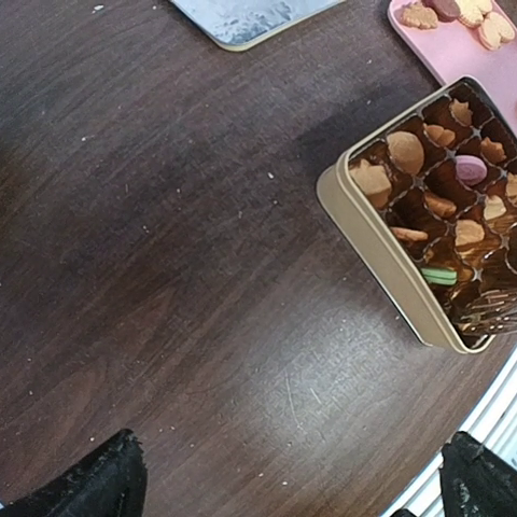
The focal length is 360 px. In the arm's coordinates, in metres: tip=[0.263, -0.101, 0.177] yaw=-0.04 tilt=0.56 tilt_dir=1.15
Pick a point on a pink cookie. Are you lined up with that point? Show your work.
Pink cookie: pixel (470, 167)
Spot straight below the gripper: (239, 362)
Offset right in the image ≈ 0.181 m
Offset up in the image ≈ 0.155 m
Image right, in the arm's axes = (cos(yaw), sin(yaw)) = (cos(-0.04), sin(-0.04)) = (0.999, -0.040)
Image up, in the arm's axes = (-sin(yaw), cos(yaw)) = (0.040, 0.999)
Move = offset right * image right + offset up * image up = 0.181 * (0.999, -0.040) + 0.155 * (0.040, 0.999) = (0.187, 0.148) m
Target = tip + move = (0.263, -0.101) + (0.187, 0.148) = (0.450, 0.047) m
Distance to move = sqrt(0.187^2 + 0.148^2) = 0.238 m
Lined up (within 0.02 m)? 0.238 >= 0.02, so no
